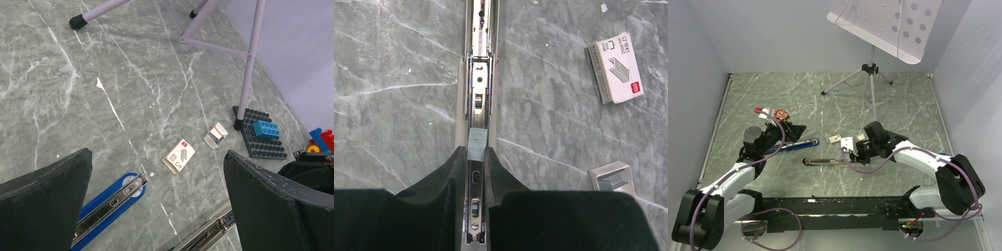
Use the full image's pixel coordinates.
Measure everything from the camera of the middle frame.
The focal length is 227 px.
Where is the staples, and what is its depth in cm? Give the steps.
Location: (477, 145)
Edges: (475, 161), (479, 128)
Apparent size = sqrt((479 - 475)**2 + (161 - 128)**2) = 33 px
Real size ~ 2.3 cm
Distance = focal length * real size / apparent size = 227 * 2.3 / 33 = 15.8 cm
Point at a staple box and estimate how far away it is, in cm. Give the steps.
Location: (617, 66)
Edges: (608, 39), (625, 100)
Apparent size = sqrt((625 - 608)**2 + (100 - 39)**2) = 63 px
Real size ~ 5.1 cm
Distance = focal length * real size / apparent size = 227 * 5.1 / 63 = 18.4 cm
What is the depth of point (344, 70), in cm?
18.0
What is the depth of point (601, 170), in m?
0.196
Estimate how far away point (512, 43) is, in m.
0.191
